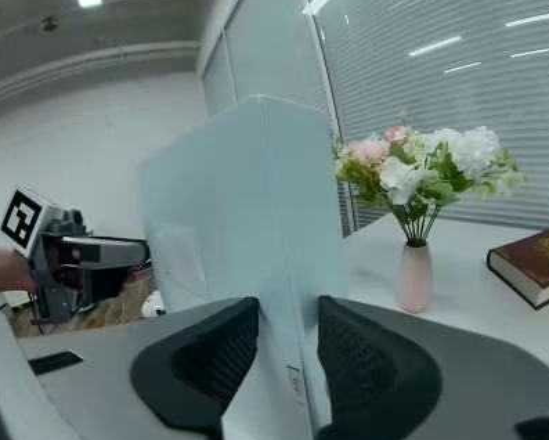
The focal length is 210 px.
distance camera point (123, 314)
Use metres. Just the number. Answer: 1.78
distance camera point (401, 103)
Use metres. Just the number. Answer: 0.60
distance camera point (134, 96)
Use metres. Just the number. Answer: 2.27
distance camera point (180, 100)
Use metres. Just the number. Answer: 2.50
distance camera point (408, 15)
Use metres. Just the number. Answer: 0.42
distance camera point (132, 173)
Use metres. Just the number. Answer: 2.47
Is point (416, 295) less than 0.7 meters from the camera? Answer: yes
